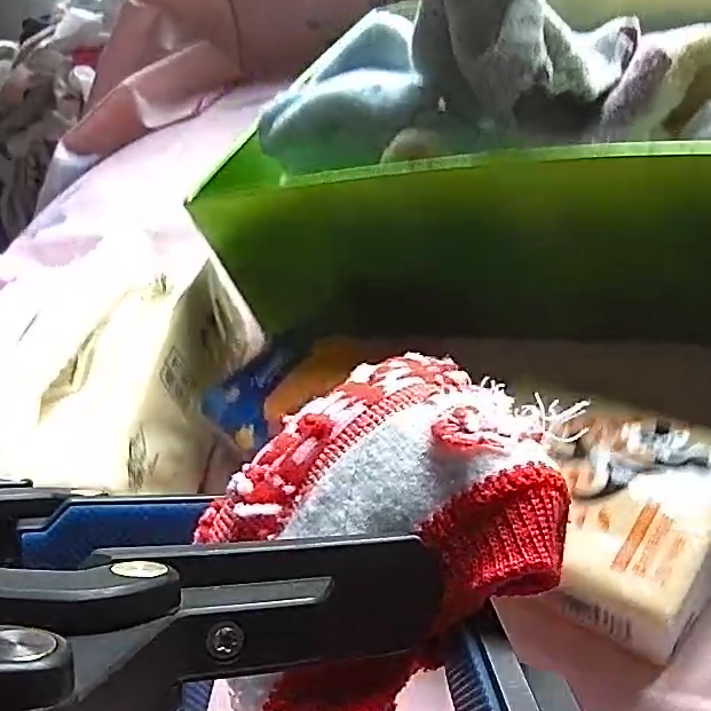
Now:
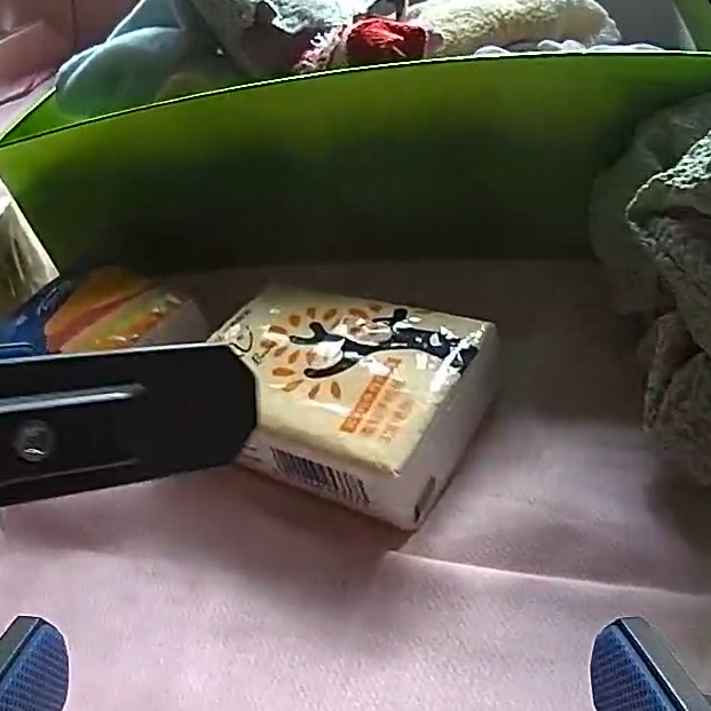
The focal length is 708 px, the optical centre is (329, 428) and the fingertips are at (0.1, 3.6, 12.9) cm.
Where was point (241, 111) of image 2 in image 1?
[485, 182]
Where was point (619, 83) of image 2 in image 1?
out of view
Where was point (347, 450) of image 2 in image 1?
[618, 590]
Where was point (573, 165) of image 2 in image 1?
out of view
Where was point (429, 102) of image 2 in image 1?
[691, 188]
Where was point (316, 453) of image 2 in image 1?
[585, 591]
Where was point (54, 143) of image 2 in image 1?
[261, 201]
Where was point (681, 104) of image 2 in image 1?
out of view
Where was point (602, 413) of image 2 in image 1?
out of view
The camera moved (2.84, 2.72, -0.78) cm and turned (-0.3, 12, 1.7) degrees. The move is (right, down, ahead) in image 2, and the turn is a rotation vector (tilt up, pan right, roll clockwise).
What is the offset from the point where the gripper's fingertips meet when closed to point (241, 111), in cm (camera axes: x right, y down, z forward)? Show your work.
In image 1: (485, 182)
Lens distortion: too large to triangulate
Depth by eye ~ 20.3 cm
Right of the camera ~ -2.7 cm
Down from the camera ~ -9.9 cm
From the fingertips = (right, down, depth) - fingertips = (-2.7, -9.9, 20.3) - (0.1, 3.6, 12.9) = (-2.8, -13.5, 7.4) cm
Between the fingers? no
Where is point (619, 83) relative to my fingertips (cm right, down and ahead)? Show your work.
In image 1: out of view, so can't triangulate
Depth by eye ~ 16.2 cm
Right of the camera ~ 7.8 cm
Down from the camera ~ -9.3 cm
From the fingertips = (right, down, depth) - fingertips = (7.8, -9.3, 16.2) - (0.1, 3.6, 12.9) = (7.7, -12.9, 3.3) cm
Between the fingers? no
